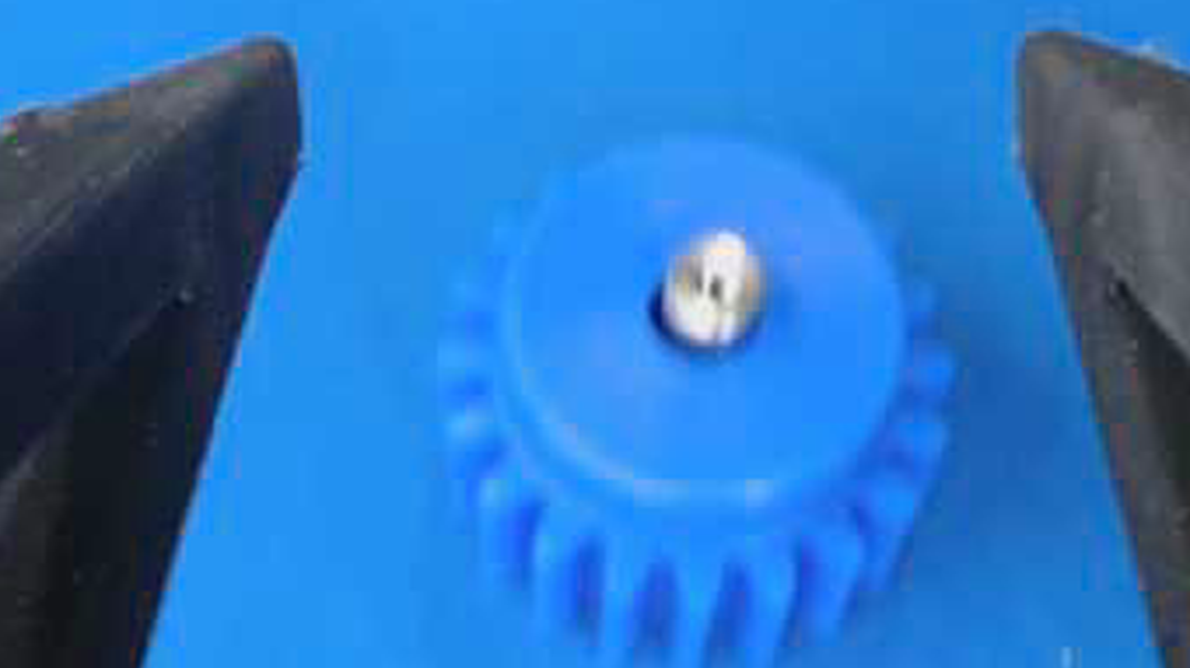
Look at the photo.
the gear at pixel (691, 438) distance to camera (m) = 0.262
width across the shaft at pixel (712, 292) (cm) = 1.2
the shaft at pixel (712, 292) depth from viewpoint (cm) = 26.9
